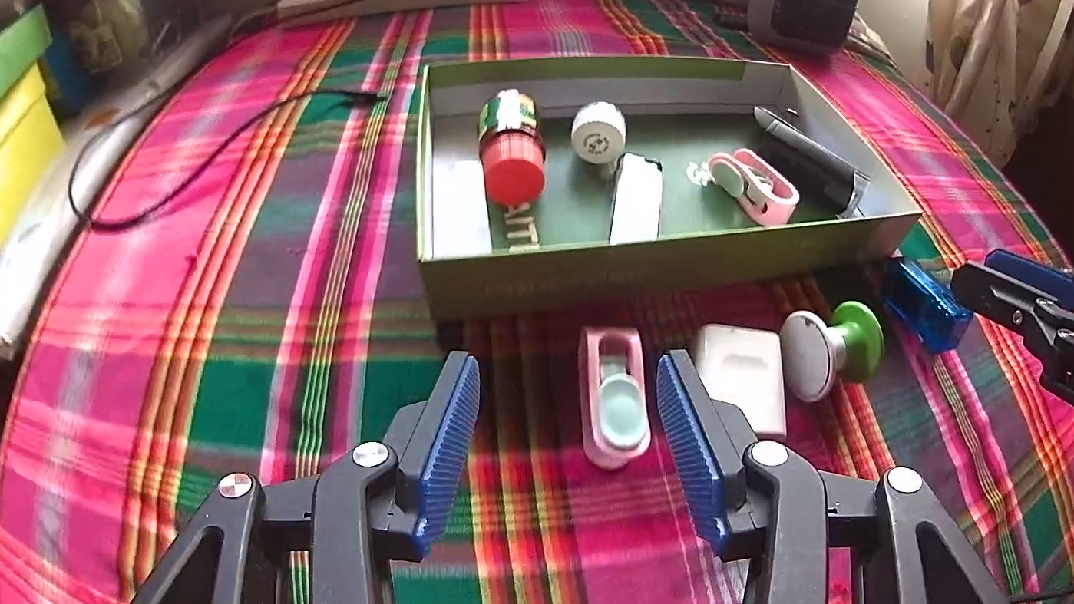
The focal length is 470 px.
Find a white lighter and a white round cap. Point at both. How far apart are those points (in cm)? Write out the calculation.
White lighter: pixel (635, 208), depth: about 20.7 cm
White round cap: pixel (597, 133), depth: about 23.0 cm
Gap across the image: about 4.2 cm
Depth gap = 23.0 - 20.7 = 2.3 cm
Total distance = sqrt(gap across the image^2 + depth gap^2) = sqrt(4.2^2 + 2.3^2) = 4.8 cm
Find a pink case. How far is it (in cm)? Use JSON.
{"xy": [753, 186], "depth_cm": 21.9}
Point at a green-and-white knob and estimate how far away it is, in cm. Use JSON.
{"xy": [834, 344], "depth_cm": 14.1}
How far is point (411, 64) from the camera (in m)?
0.315
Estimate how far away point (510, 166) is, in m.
0.199
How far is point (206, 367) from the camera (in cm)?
14.7
